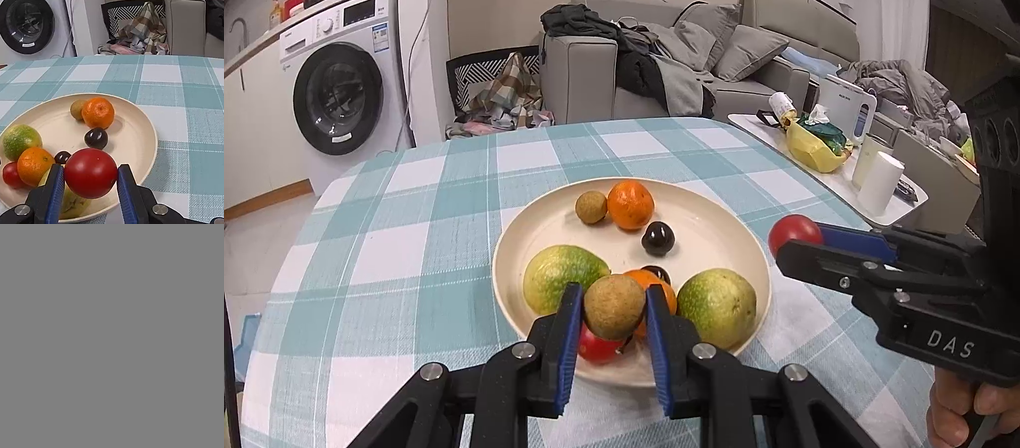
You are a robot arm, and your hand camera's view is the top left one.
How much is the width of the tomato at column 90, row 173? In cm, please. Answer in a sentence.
The estimated width of the tomato at column 90, row 173 is 3.0 centimetres.
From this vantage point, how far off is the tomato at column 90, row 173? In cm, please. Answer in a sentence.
Looking through the camera, the tomato at column 90, row 173 is about 11.0 centimetres away.
